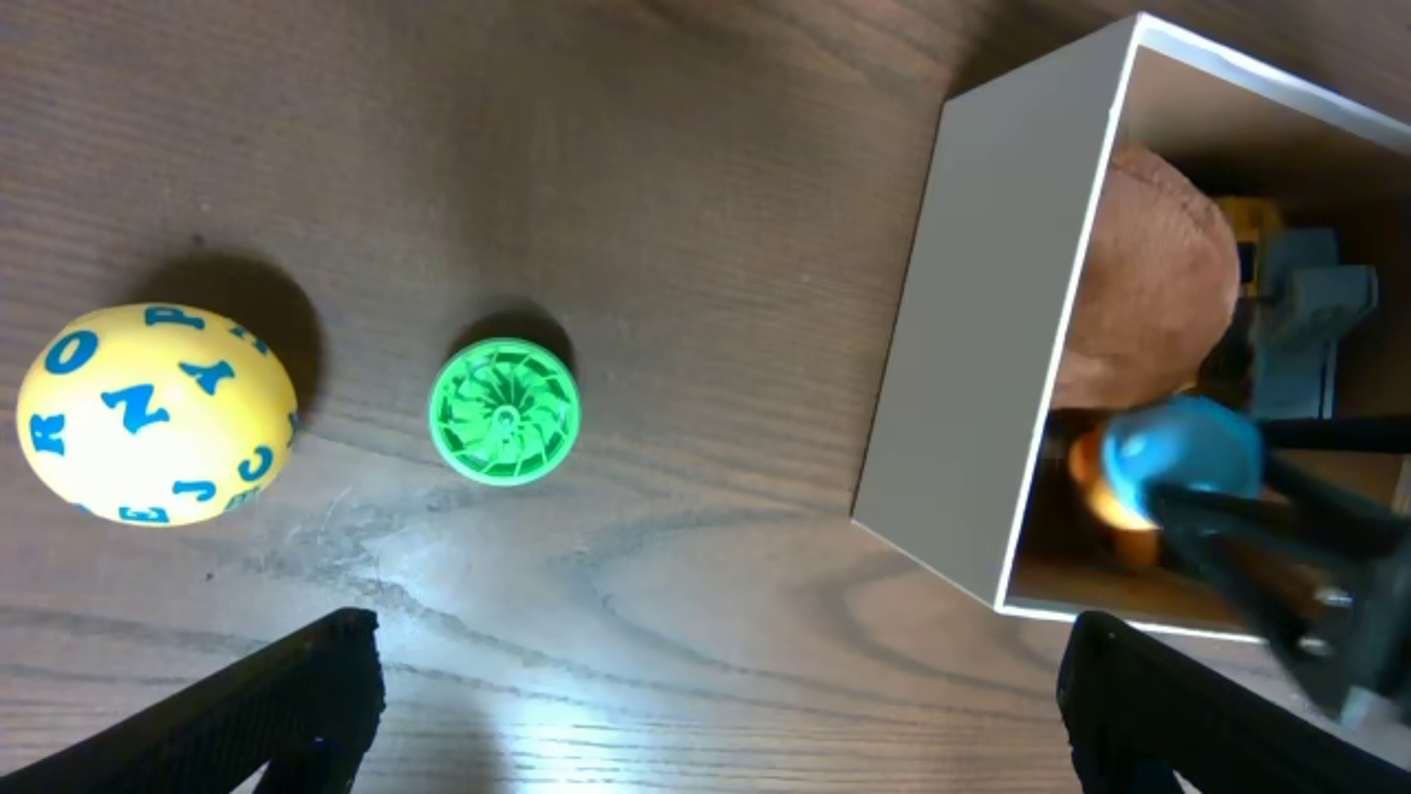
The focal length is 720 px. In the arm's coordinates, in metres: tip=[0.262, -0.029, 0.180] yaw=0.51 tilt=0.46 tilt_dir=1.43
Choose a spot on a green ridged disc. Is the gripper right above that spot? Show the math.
Green ridged disc: at (505, 413)
Going straight down, the gripper lands at: (571, 449)
Offset right in the image ≈ -0.022 m
Offset up in the image ≈ 0.014 m
Image right, in the arm's axes = (cos(yaw), sin(yaw)) = (cos(0.51), sin(0.51)) = (0.873, 0.488)
Image up, in the arm's axes = (-sin(yaw), cos(yaw)) = (-0.488, 0.873)
Move = offset right × image right + offset up × image up = -0.022 × (0.873, 0.488) + 0.014 × (-0.488, 0.873) = (-0.026, 0.001) m
New position = tip + move = (0.262, -0.029) + (-0.026, 0.001) = (0.236, -0.028) m
Distance to move = √((-0.026)² + 0.001²) = 0.026 m
Lined up (within 0.02 m)? 0.026 ≥ 0.02, so no
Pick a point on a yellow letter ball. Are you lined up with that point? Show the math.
Yellow letter ball: at (153, 413)
Going straight down, the gripper lands at: (571, 449)
Offset right in the image ≈ -0.113 m
Offset up in the image ≈ 0.020 m
Image right, in the arm's axes = (cos(yaw), sin(yaw)) = (cos(0.51), sin(0.51)) = (0.873, 0.488)
Image up, in the arm's axes = (-sin(yaw), cos(yaw)) = (-0.488, 0.873)
Move = offset right × image right + offset up × image up = -0.113 × (0.873, 0.488) + 0.020 × (-0.488, 0.873) = (-0.108, -0.038) m
New position = tip + move = (0.262, -0.029) + (-0.108, -0.038) = (0.154, -0.067) m
Distance to move = √((-0.108)² + (-0.038)²) = 0.114 m
Lined up (within 0.02 m)? 0.114 ≥ 0.02, so no
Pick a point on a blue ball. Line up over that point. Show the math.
Blue ball: at (1178, 451)
Going straight down, the gripper lands at: (571, 449)
Offset right in the image ≈ 0.205 m
Offset up in the image ≈ 0.002 m
Image right, in the arm's axes = (cos(yaw), sin(yaw)) = (cos(0.51), sin(0.51)) = (0.873, 0.488)
Image up, in the arm's axes = (-sin(yaw), cos(yaw)) = (-0.488, 0.873)
Move = offset right × image right + offset up × image up = 0.205 × (0.873, 0.488) + 0.002 × (-0.488, 0.873) = (0.178, 0.102) m
New position = tip + move = (0.262, -0.029) + (0.178, 0.102) = (0.440, 0.073) m
Distance to move = √(0.178² + 0.102²) = 0.205 m
Already lined up (within 0.02 m)? 0.205 ≥ 0.02, so no
